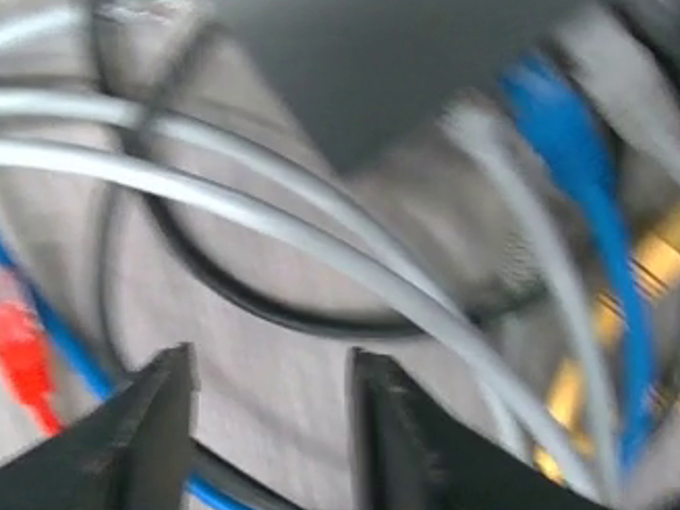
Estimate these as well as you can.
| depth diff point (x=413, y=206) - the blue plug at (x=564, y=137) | 3.5cm |
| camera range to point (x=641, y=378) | 20.9cm |
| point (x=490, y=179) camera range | 21.0cm |
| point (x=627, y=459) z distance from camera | 22.1cm |
